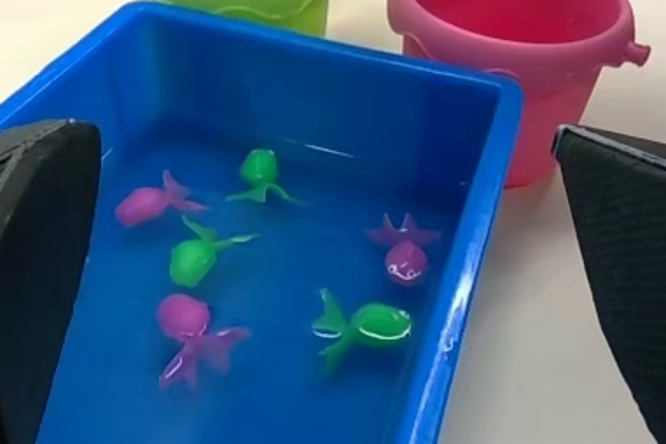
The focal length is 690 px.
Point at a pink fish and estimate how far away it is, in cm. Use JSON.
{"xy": [147, 203], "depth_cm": 31.6}
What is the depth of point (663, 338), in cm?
7.5
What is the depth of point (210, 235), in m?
0.31
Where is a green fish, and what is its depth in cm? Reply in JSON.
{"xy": [194, 256], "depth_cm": 28.4}
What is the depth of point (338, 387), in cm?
24.8
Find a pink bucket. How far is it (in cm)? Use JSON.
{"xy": [532, 18], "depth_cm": 37.2}
